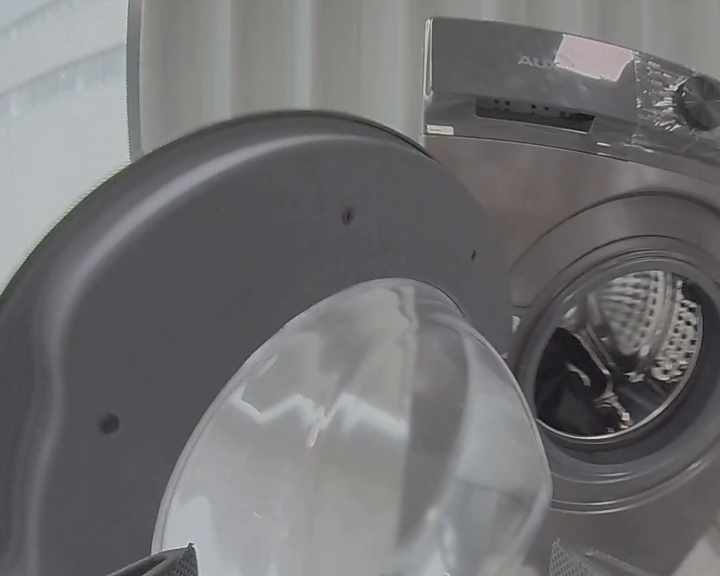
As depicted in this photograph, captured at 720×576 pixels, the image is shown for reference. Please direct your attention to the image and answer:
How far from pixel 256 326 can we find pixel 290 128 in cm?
8.2

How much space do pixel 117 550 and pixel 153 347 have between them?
86 millimetres

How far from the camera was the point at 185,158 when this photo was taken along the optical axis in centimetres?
12.8

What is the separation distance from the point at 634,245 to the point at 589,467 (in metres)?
0.306

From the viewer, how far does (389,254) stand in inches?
7.79

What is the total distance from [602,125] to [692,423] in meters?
0.418

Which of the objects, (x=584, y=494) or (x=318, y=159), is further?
(x=584, y=494)

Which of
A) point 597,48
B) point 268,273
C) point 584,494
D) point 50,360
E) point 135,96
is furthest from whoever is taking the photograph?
point 135,96

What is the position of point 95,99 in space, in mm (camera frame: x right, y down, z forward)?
(-811, -622, 999)

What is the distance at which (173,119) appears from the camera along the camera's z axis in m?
0.870

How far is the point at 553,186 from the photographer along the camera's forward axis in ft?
1.166

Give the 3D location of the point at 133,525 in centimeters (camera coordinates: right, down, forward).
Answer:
(-9.1, 8.9, 11.5)

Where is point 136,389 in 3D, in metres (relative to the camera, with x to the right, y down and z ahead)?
(-0.076, 0.032, 0.113)

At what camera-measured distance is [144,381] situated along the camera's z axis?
115 millimetres

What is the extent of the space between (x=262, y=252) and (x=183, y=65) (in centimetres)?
96.3

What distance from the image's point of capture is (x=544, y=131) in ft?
1.123

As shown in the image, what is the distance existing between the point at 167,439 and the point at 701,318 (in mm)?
610

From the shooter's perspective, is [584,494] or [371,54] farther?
[371,54]

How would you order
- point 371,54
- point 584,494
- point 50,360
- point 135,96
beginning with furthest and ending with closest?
point 135,96
point 371,54
point 584,494
point 50,360

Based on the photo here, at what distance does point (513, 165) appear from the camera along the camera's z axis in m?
0.357

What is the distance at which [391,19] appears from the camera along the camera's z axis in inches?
30.37

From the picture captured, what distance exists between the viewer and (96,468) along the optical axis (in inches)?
4.08
